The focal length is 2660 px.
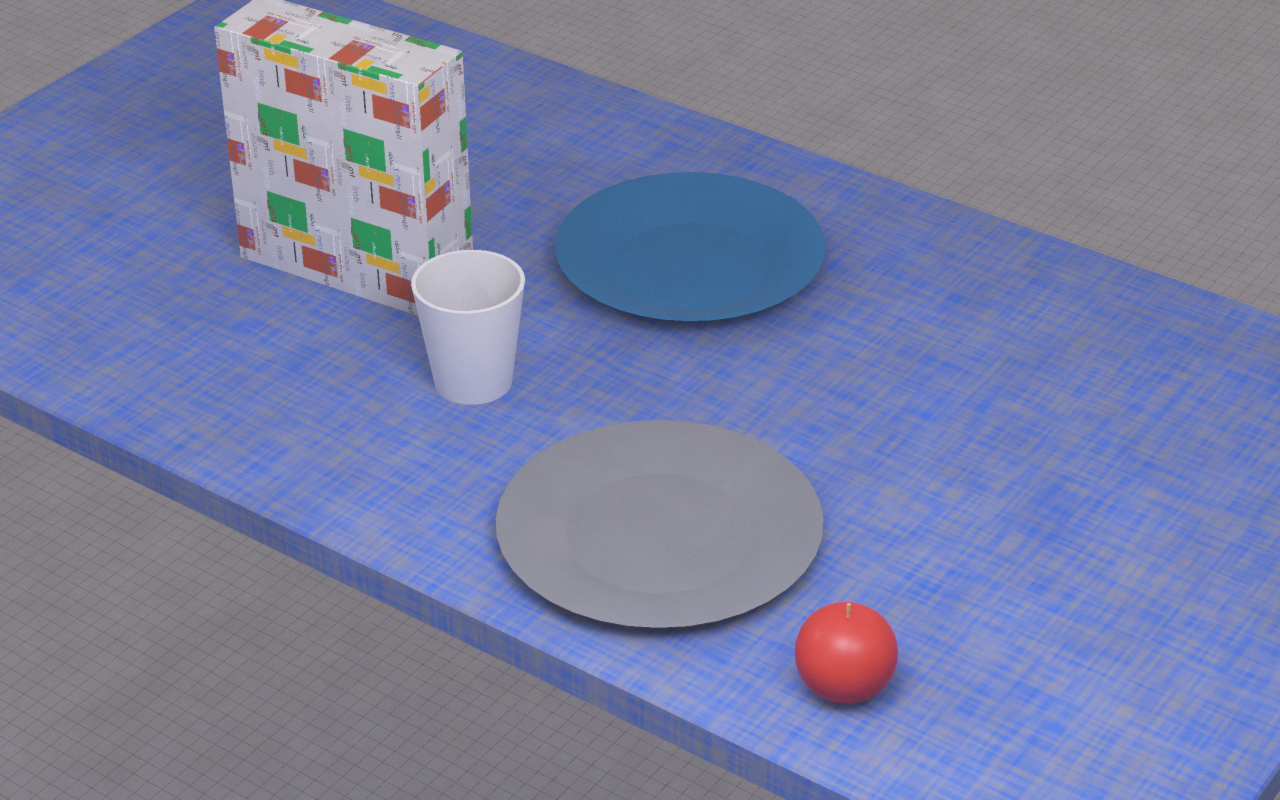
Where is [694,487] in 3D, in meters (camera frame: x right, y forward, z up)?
(0.037, 1.823, -0.060)

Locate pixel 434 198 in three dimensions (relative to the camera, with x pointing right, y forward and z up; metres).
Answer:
(-0.150, 1.938, 0.147)

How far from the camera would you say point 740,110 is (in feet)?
12.688

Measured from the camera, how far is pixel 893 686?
166.8cm

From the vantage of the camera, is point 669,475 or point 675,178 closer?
point 669,475

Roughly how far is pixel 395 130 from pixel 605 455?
28.3cm

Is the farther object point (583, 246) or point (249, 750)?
point (249, 750)

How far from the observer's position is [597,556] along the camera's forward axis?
1765mm

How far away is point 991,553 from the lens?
177.1 centimetres

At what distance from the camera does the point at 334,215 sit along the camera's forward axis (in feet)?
6.507

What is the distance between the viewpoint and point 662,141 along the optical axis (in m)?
2.197

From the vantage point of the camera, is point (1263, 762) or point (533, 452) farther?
point (533, 452)

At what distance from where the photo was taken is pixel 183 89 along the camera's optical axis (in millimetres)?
2271

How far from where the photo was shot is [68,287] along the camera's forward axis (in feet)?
6.663

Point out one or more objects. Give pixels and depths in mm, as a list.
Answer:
- box [343,148]: 1941 mm

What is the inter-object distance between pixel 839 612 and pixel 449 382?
1.295 ft

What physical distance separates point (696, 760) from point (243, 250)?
961 mm

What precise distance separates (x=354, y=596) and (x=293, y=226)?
41.68 inches
